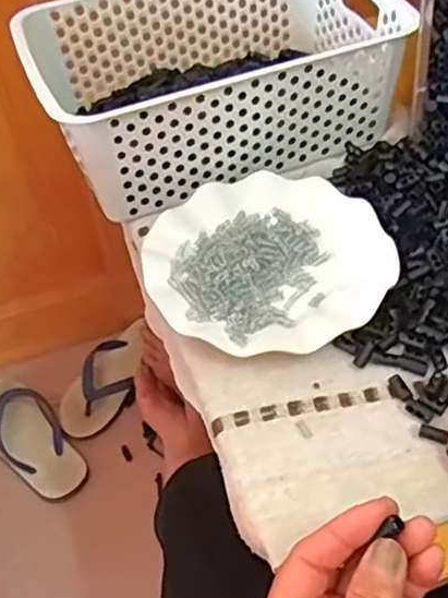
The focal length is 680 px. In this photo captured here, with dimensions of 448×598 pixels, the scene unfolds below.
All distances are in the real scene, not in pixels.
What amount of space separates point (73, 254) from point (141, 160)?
50.4 cm

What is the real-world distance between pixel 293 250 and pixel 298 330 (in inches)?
3.08

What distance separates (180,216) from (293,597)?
0.33 metres

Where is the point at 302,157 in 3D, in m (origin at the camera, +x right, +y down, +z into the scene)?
(0.069, -0.124, 0.607)

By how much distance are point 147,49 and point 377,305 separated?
1.201 feet

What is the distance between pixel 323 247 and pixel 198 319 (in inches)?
4.74

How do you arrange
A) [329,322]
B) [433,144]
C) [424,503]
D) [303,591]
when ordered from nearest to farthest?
[303,591] < [424,503] < [329,322] < [433,144]

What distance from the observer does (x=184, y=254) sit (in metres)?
0.53

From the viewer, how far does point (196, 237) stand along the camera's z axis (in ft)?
1.80

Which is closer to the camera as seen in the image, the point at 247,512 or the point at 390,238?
the point at 247,512

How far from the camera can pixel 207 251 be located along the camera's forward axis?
0.54m

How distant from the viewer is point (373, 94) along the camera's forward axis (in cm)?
58.7

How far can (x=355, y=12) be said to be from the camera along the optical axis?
0.64 meters

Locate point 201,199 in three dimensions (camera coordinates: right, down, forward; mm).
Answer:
(-19, -82, 568)

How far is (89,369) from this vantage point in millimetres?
1053

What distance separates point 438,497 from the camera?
40.3cm

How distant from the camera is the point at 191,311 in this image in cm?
49.3

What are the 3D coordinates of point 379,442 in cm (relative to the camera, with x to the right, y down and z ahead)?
(10.0, 9.2, 43.2)

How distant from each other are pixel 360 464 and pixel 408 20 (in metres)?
0.37

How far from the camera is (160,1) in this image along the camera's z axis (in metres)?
0.65

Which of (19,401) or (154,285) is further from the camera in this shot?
(19,401)

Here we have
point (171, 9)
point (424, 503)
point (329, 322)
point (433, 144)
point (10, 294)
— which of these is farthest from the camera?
point (10, 294)

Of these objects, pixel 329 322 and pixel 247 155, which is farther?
pixel 247 155
